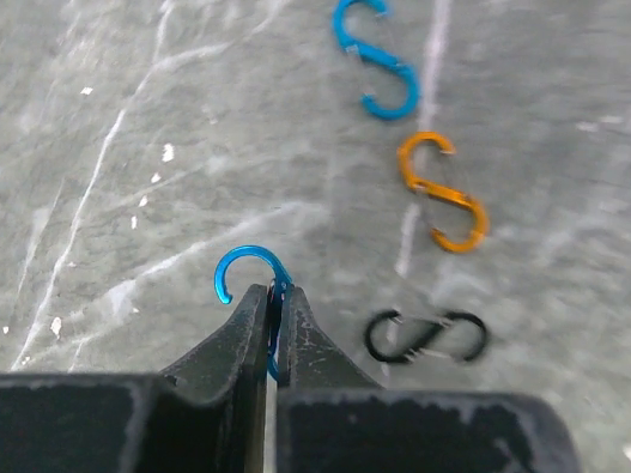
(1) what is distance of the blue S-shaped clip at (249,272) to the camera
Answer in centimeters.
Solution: 18.9 cm, roughly.
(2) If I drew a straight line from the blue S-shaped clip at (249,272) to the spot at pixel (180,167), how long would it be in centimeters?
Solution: About 5.0 cm, straight-line.
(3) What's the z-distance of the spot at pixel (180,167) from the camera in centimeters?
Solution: 18.5 cm from the camera.
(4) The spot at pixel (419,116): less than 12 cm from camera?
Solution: No.
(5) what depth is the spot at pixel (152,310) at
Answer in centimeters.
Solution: The depth is 18.7 cm.
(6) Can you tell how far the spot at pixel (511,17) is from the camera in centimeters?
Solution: Roughly 19.3 cm from the viewpoint.
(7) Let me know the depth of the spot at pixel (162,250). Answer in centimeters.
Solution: About 18.6 cm from the camera.
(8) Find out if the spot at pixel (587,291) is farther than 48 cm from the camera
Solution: No.
